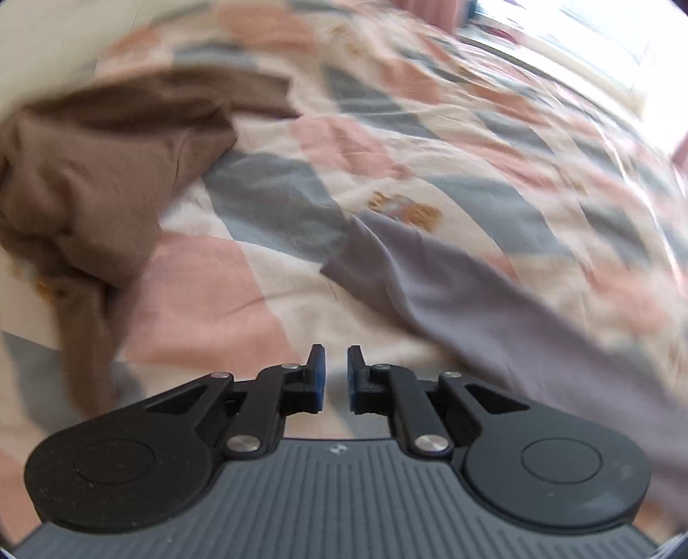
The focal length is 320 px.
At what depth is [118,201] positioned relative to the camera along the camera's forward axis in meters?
0.170

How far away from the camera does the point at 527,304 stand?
11.12 inches

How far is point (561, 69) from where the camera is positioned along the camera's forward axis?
4.452 ft

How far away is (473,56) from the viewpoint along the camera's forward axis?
2.348ft

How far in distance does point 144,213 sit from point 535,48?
2444mm

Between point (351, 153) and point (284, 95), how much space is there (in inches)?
4.79

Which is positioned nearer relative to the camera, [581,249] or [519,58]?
[581,249]

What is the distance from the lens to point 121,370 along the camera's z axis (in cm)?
18.0

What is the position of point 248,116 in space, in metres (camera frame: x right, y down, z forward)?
(-0.105, -0.186, 0.334)

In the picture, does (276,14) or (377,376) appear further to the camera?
(276,14)

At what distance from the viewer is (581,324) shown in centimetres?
28.9

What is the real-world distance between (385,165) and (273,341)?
258 mm

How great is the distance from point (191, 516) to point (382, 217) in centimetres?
31.3

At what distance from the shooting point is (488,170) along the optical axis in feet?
1.272

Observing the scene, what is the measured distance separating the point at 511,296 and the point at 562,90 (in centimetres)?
93.0

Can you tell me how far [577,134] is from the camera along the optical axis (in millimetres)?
544

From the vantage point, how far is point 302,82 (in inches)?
16.34

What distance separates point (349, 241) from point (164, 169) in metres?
0.181

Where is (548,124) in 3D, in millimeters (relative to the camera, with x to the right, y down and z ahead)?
(454, -329, 536)

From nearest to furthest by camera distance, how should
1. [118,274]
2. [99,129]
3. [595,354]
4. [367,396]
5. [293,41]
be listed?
[367,396], [118,274], [99,129], [595,354], [293,41]

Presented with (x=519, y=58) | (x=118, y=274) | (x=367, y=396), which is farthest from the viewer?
(x=519, y=58)

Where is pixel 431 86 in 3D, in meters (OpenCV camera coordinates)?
(0.174, -0.359, 0.519)

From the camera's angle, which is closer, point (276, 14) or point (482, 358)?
point (482, 358)
